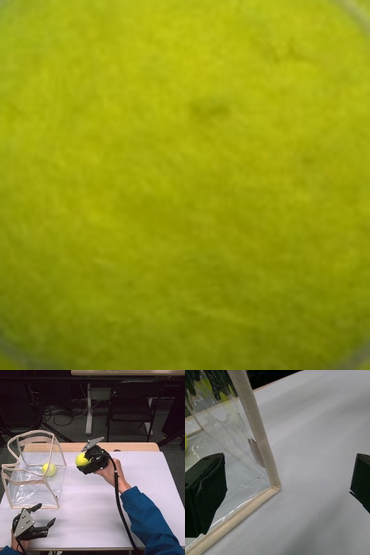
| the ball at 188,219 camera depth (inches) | 2.8 |
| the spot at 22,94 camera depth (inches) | 2.9 |
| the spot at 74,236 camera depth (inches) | 2.8 |
